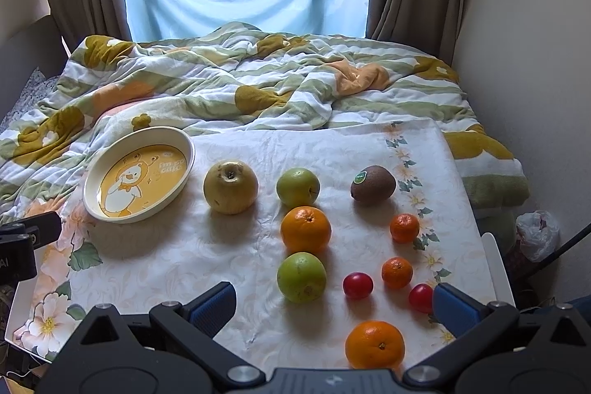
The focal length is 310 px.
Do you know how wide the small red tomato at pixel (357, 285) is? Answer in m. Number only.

0.032

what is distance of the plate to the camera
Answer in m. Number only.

0.410

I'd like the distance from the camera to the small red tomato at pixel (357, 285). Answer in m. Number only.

0.315

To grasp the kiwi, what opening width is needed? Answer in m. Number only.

0.057

